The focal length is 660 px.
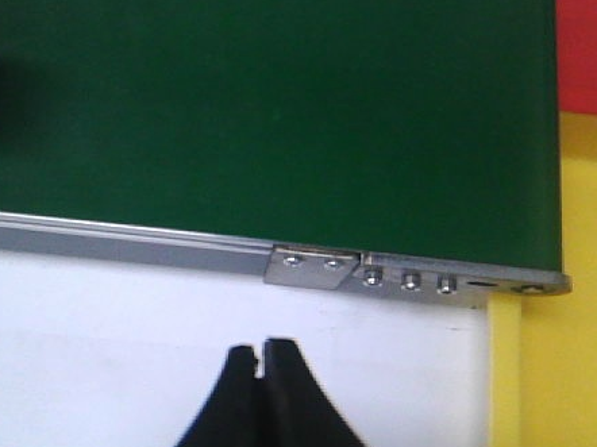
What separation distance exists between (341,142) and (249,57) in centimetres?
5.0

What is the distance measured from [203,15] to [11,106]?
0.083m

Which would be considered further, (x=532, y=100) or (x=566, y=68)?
(x=566, y=68)

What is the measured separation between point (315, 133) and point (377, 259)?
0.055 metres

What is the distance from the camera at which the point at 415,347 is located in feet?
1.020

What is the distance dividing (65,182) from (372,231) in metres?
0.116

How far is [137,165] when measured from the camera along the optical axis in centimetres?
24.7

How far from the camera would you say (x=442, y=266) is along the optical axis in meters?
0.250

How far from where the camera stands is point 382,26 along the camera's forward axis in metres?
0.273

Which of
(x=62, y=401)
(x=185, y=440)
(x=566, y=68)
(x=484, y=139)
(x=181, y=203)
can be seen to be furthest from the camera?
(x=566, y=68)

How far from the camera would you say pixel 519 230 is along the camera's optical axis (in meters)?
0.258

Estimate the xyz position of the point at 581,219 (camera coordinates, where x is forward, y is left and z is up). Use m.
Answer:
(0.333, -0.136, 0.002)

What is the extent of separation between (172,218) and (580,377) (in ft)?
0.654

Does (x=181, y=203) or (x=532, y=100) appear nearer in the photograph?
(x=181, y=203)

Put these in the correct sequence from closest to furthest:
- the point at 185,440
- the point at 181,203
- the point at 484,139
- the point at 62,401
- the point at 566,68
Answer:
the point at 185,440 < the point at 181,203 < the point at 484,139 < the point at 62,401 < the point at 566,68

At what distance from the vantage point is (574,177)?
0.338 metres

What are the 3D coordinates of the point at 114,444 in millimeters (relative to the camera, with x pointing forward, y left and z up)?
(285, 80, -95)

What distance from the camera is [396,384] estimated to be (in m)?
0.305

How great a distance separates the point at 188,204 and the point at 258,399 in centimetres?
15.9

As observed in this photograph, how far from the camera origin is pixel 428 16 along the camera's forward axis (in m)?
0.277

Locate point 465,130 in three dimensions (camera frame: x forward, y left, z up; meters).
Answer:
(0.266, -0.065, 0.037)

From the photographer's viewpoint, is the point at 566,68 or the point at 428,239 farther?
the point at 566,68

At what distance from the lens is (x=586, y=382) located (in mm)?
312
